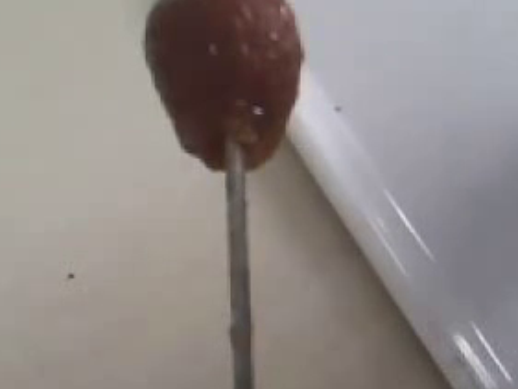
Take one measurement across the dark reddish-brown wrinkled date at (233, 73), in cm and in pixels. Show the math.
Real size ≈ 1.9 cm
Opposite edges: (158, 94), (302, 54)
Size in the image = √((302 − 158)² + (94 − 54)²) = 149 px
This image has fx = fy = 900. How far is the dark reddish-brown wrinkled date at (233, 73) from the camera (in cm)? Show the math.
Depth = focal length × real size ÷ size in the image = 900 × 1.9 ÷ 149 = 11.5 cm
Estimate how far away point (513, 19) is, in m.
0.28
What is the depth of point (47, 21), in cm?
27.7
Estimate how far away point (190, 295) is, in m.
0.26
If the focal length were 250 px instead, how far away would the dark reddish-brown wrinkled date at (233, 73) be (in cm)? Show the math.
Depth = focal length × real size ÷ size in the image = 250 × 1.9 ÷ 149 = 3.2 cm
